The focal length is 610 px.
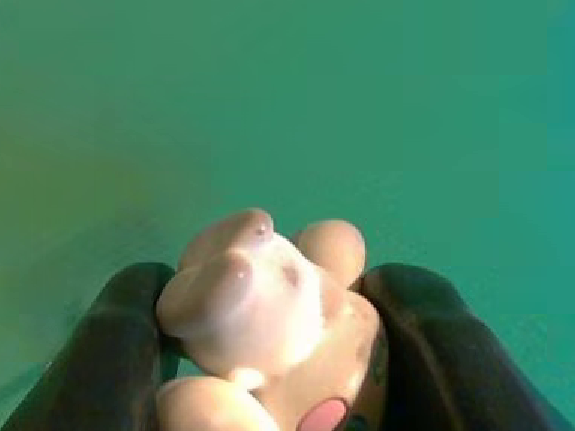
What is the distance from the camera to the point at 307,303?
7.8 cm

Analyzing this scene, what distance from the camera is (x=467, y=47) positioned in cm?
13.6

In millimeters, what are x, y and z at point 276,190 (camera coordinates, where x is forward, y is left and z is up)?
(146, 3, 6)

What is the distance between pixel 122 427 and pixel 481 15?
0.112m

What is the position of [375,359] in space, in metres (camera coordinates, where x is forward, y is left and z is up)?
(0.079, -0.011, -0.019)

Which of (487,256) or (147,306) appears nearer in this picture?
(147,306)

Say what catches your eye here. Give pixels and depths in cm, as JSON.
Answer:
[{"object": "cream figurine keychain", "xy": [270, 374], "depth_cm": 7.6}]

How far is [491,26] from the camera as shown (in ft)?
0.441

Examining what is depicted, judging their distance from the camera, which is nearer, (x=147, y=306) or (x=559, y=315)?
(x=147, y=306)

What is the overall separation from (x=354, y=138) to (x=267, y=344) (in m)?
0.077

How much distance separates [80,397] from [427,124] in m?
0.102

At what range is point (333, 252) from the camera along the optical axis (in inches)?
3.74

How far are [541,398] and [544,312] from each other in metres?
0.086

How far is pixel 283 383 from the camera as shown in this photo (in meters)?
0.076

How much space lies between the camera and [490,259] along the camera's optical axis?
5.78 inches

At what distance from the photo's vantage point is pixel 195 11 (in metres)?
0.138

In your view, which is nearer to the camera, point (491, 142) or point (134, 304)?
point (134, 304)

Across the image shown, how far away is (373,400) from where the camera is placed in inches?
3.08
